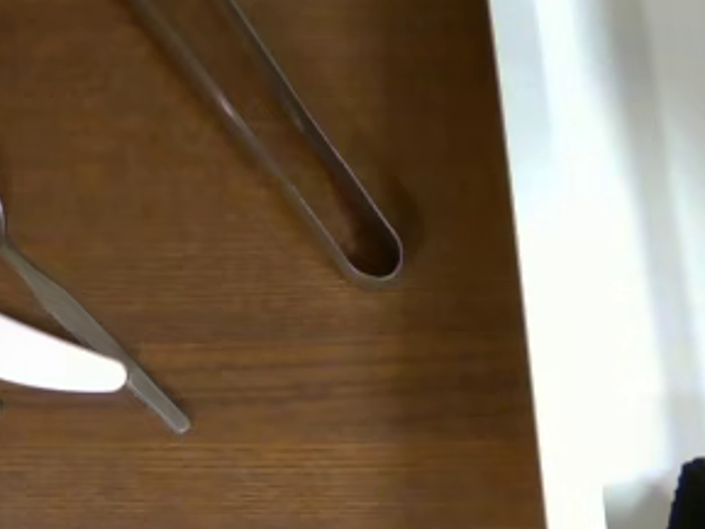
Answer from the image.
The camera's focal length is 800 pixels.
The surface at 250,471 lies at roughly 284mm from the camera.
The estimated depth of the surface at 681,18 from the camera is 309mm.
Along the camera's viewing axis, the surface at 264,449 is 286mm out.
